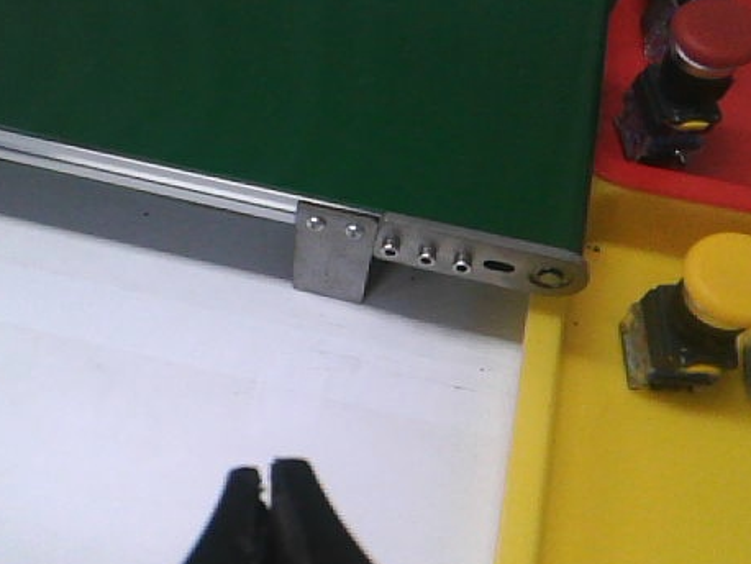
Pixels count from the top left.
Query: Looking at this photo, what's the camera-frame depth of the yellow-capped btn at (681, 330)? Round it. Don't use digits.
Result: thirty-one centimetres
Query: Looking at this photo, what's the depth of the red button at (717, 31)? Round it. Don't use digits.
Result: thirty-four centimetres
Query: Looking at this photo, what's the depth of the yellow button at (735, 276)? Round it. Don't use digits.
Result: twenty-nine centimetres
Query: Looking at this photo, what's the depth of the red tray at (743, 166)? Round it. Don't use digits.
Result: forty centimetres
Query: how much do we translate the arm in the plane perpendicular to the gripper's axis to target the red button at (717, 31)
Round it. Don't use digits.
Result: right by nineteen centimetres and up by six centimetres
